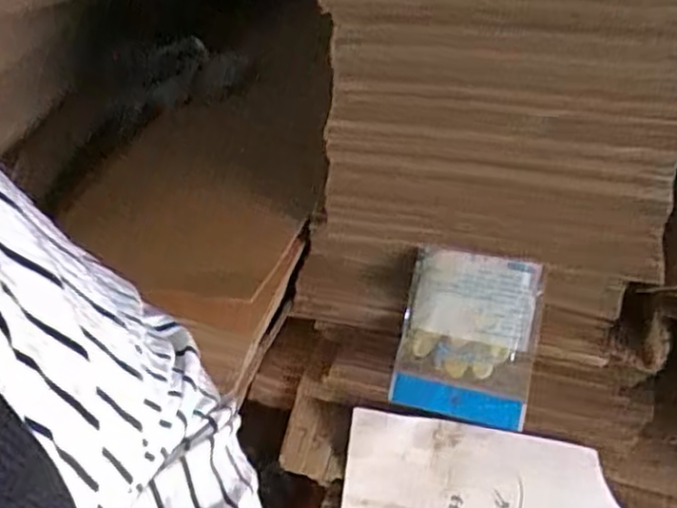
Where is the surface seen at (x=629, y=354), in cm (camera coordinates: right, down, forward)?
(28.3, 9.7, 68.7)

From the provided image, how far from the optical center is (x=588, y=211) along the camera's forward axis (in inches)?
26.07

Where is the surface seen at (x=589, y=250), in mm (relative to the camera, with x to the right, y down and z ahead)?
(236, -3, 670)

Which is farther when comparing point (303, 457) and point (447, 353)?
point (303, 457)

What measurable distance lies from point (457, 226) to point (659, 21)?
26.3cm

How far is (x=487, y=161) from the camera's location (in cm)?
67.9

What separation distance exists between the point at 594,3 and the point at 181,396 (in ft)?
1.329

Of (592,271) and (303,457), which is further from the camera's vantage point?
(303,457)

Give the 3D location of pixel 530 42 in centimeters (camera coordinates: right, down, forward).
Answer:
(15.5, -17.1, 57.6)

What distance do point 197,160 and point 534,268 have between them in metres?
0.464

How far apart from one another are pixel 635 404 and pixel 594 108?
32.6cm

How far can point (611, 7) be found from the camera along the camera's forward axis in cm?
51.4

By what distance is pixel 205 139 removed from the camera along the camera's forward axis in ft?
2.965

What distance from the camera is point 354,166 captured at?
72.9cm

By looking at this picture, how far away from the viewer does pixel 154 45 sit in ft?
2.856

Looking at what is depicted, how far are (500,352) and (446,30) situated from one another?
12.40 inches

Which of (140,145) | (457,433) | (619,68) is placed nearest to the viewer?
(619,68)

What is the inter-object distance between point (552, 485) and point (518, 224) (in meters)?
0.285

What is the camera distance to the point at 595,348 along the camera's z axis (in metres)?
0.703

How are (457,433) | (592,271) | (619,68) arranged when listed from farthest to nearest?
(457,433) → (592,271) → (619,68)

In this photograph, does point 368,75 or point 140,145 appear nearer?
point 368,75

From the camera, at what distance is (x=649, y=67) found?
55.9 centimetres

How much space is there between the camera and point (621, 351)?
693mm
